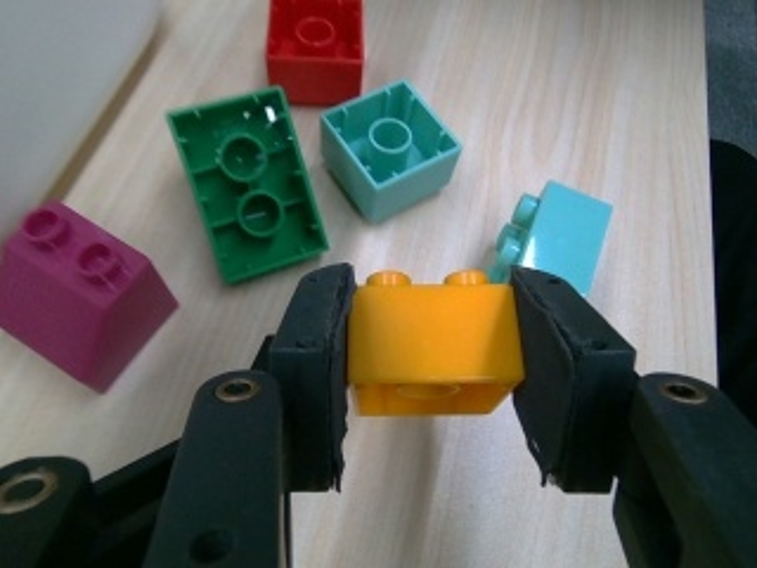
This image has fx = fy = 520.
Operator: With y measured upward from the image's bottom edge, is the y of the orange brick at pixel 431,341 greater than the y of the green brick at pixel 249,183?
Robot: No.
Operator: Two claims: the teal brick at pixel 391,145 is to the left of the magenta brick at pixel 81,289, or the teal brick at pixel 391,145 is to the right of the magenta brick at pixel 81,289, from the camera's view. Which direction appears in the false claim: right or left?
Robot: Left.
Operator: With the camera looking straight north, which compass direction, east or west, leads from the magenta brick at pixel 81,289 toward the red brick at pixel 315,46?
Robot: East.
